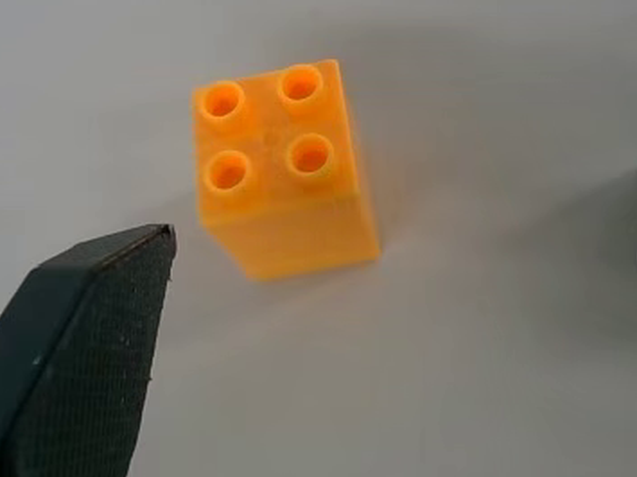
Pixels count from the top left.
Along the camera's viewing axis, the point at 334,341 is 16.5 cm out.
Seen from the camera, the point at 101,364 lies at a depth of 7.6 cm.
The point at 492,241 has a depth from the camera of 16.5 cm.
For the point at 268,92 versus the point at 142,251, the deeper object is the point at 268,92.
